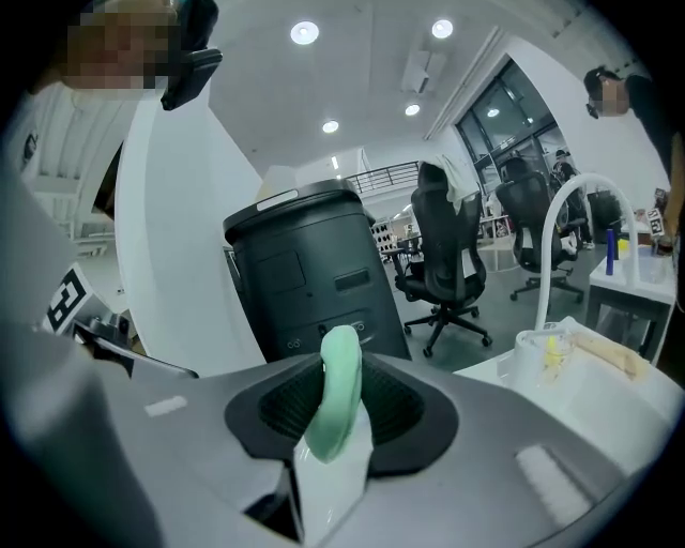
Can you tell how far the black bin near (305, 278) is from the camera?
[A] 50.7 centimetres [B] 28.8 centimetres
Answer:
[A] 50.7 centimetres
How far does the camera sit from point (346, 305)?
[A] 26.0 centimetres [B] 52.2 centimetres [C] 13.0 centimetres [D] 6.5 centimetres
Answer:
[B] 52.2 centimetres
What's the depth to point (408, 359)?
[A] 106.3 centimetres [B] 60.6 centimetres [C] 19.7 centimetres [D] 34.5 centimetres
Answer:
[B] 60.6 centimetres
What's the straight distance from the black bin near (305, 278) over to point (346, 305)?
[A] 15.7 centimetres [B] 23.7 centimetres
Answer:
[A] 15.7 centimetres
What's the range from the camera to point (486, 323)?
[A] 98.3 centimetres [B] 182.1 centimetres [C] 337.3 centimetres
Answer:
[A] 98.3 centimetres
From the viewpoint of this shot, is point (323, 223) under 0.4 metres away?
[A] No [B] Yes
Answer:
[A] No
